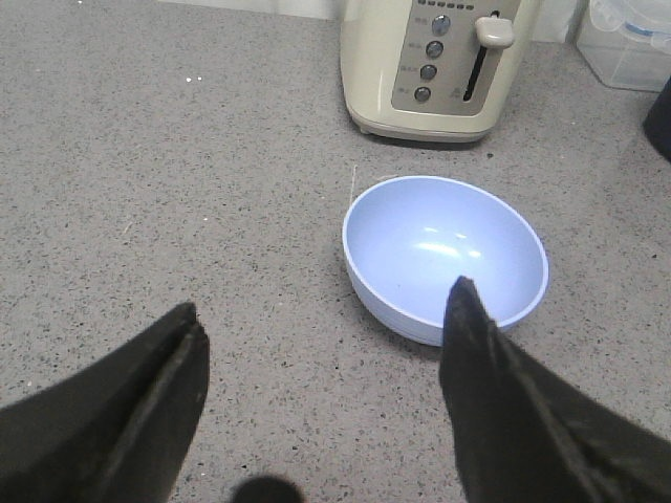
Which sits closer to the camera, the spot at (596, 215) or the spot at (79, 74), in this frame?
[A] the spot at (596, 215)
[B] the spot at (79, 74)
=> [A]
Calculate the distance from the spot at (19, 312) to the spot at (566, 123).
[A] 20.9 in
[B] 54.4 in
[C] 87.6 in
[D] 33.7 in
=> [A]
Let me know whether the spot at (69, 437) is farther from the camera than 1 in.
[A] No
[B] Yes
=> [B]
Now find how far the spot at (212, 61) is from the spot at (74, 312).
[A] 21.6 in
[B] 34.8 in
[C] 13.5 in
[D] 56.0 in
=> [C]
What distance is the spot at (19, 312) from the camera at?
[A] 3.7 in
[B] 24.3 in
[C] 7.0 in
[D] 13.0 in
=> [D]
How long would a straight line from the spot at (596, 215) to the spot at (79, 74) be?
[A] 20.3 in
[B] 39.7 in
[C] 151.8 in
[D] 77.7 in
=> [A]
